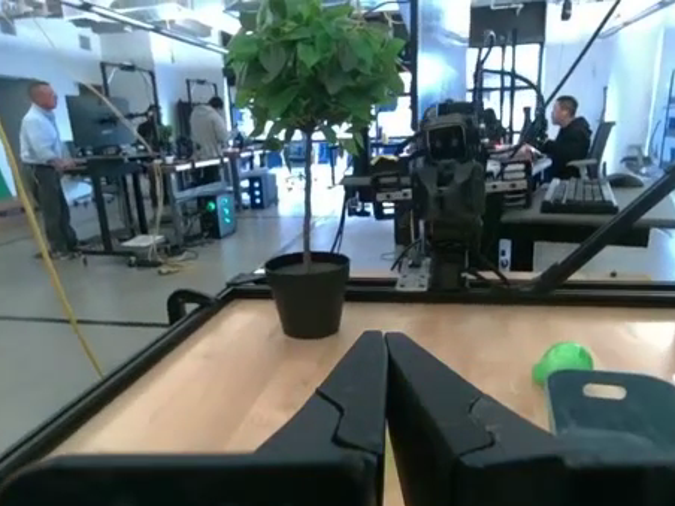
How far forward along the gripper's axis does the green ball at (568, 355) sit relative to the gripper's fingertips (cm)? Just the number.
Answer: 33.9
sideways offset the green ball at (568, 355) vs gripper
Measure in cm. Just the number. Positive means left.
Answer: -21.8
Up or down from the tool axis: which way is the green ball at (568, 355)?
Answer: down
